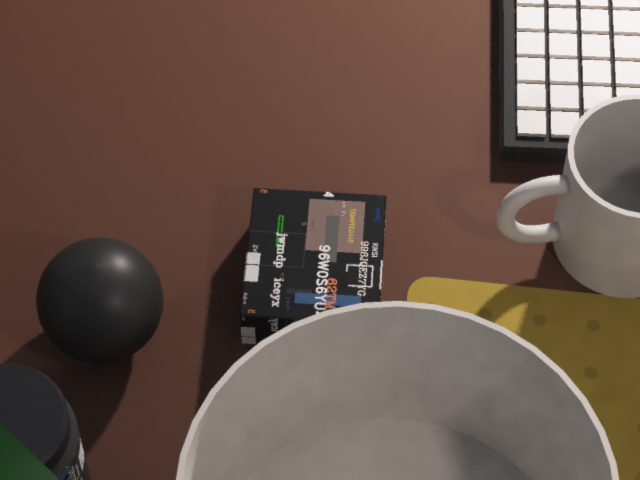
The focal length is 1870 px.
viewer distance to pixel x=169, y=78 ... 110.4 centimeters
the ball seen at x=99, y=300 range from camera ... 95.1 centimeters
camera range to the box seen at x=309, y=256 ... 100.1 centimeters
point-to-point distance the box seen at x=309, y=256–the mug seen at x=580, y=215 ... 14.5 centimeters
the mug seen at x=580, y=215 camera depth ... 98.2 centimeters
